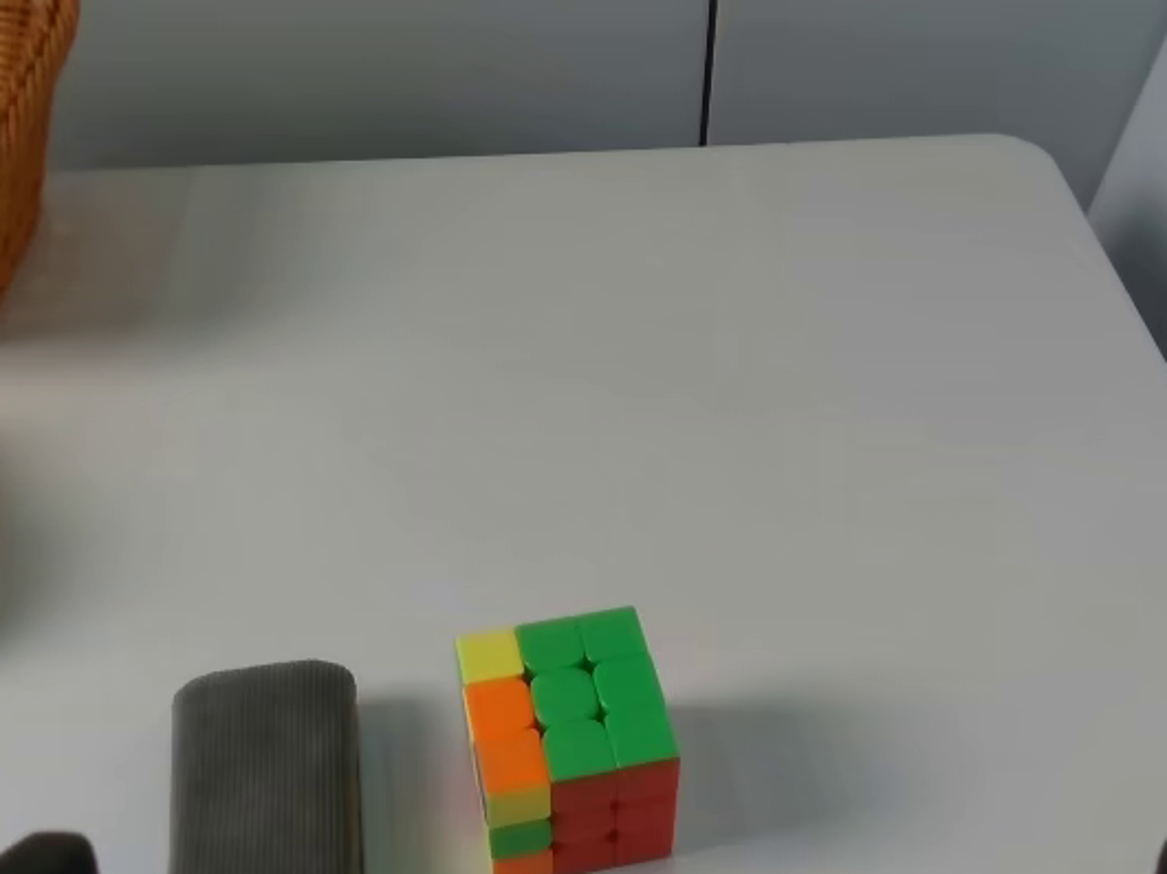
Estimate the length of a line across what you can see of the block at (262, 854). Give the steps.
Real span ≈ 5.1 cm
Edge pixels: (170, 859), (364, 850)
Span in pixels = sqrt((364 - 170)^2 + (859 - 850)^2) = 194 px
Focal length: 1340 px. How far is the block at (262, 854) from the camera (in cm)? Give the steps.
Depth = focal length * real span / span in pixels = 1340 * 5.1 / 194 = 35.2 cm
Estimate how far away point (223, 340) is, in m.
0.530
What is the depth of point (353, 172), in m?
0.600
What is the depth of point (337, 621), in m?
0.447
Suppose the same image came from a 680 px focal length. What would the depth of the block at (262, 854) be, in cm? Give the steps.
Depth = focal length * real span / span in pixels = 680 * 5.1 / 194 = 17.9 cm
